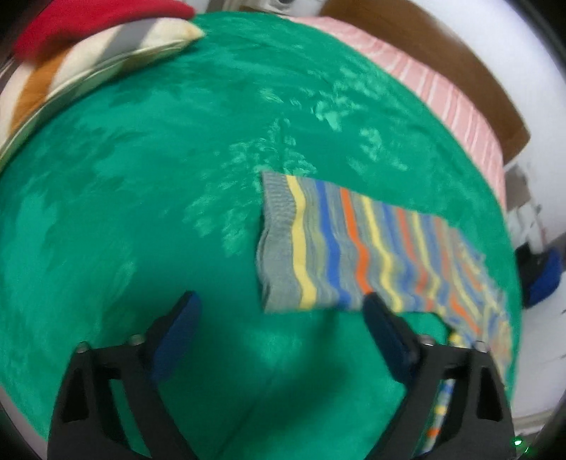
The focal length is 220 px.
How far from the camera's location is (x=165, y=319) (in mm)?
78

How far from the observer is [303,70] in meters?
0.294

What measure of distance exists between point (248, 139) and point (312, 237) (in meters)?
0.105

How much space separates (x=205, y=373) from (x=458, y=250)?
0.357 metres

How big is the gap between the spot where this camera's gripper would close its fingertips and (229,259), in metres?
0.038

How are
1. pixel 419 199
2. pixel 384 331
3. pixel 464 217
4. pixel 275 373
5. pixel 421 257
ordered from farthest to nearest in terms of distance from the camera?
pixel 464 217 > pixel 419 199 > pixel 421 257 > pixel 275 373 > pixel 384 331

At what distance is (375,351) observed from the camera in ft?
0.480

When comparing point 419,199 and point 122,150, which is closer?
point 122,150

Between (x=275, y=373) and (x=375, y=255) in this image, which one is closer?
(x=275, y=373)

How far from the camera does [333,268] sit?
149mm

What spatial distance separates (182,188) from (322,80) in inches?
12.00

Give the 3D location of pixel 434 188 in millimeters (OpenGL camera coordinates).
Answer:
(256, 74, -298)

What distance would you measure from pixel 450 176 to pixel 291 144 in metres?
0.418

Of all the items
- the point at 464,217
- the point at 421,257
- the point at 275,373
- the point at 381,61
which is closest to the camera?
the point at 275,373

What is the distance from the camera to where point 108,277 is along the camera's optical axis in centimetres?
10.1

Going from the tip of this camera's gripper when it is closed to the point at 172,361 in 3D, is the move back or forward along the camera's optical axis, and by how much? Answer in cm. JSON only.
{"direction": "back", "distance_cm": 6.0}

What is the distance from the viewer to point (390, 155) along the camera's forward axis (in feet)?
0.889

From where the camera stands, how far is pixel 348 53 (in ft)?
1.672

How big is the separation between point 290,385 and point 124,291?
118 mm

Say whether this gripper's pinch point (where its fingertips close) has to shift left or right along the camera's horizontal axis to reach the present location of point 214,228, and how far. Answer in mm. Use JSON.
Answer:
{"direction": "left", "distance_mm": 44}

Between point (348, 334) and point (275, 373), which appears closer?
point (275, 373)

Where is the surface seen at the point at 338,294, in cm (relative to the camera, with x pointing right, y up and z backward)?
(3.9, -4.2, -14.2)

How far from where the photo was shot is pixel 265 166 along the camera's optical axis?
0.581 feet

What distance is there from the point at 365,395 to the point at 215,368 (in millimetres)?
118

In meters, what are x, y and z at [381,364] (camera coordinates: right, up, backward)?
(0.082, -0.109, -0.143)

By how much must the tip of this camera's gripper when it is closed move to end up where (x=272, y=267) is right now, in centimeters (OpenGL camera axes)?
(-0.5, 1.3, -0.4)

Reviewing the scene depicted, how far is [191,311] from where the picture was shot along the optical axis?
96 millimetres
